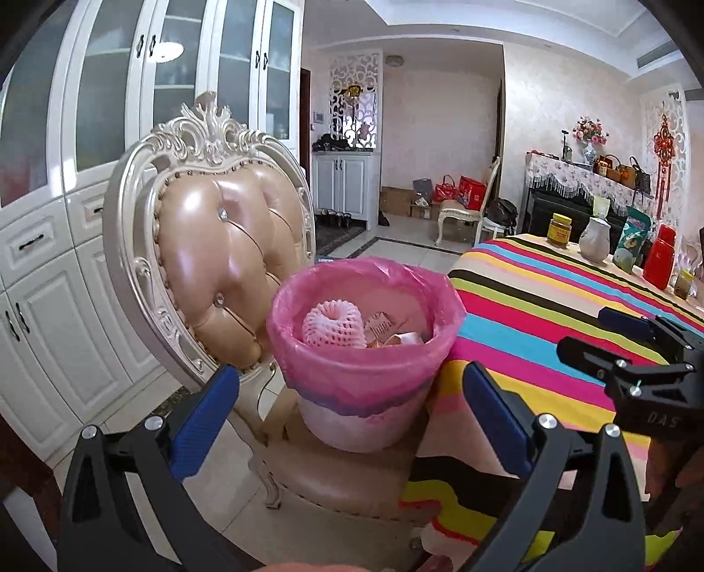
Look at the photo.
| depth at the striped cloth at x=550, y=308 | 0.40 meters |
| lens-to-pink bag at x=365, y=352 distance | 0.24 meters |
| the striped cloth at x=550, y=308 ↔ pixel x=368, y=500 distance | 0.48 meters |
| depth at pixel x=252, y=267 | 0.42 meters |
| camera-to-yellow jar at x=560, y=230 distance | 0.72 meters |
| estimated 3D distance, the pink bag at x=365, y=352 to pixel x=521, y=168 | 2.87 meters |
